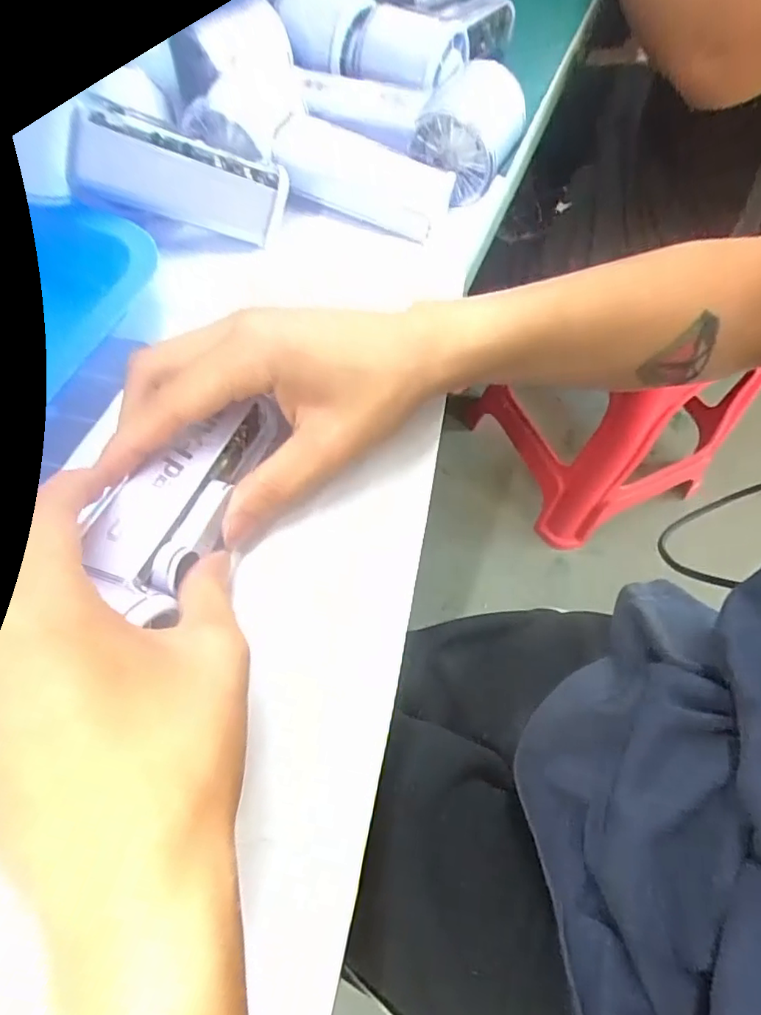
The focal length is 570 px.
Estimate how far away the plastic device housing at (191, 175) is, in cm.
28.9
